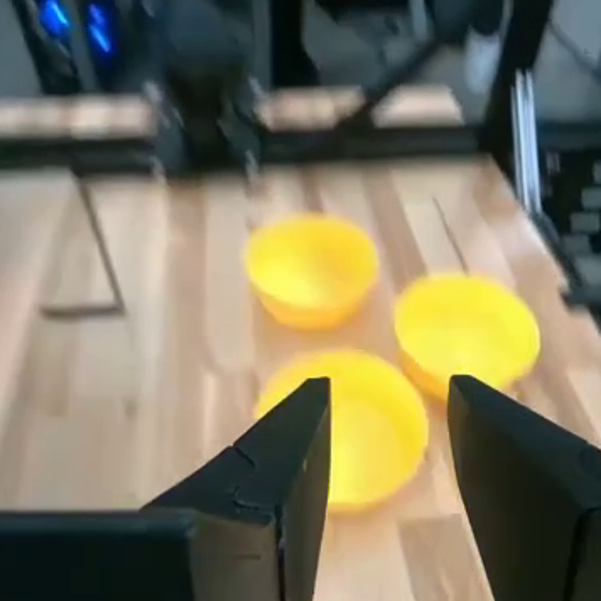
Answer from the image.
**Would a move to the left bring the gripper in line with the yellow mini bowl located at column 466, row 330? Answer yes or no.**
no

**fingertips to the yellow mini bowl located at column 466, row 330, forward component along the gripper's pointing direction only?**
367 mm

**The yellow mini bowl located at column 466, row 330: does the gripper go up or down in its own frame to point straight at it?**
down

